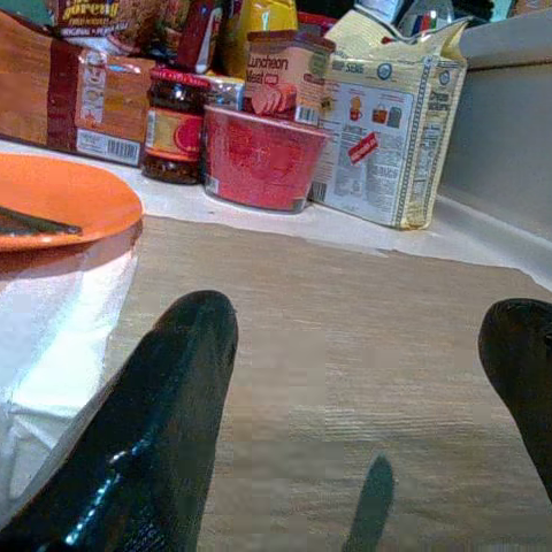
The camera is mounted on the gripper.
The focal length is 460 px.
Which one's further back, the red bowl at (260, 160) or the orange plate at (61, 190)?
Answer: The red bowl
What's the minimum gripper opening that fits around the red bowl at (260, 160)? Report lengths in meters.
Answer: 0.111 m
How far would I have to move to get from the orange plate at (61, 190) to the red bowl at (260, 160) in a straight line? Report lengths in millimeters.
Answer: 176 mm
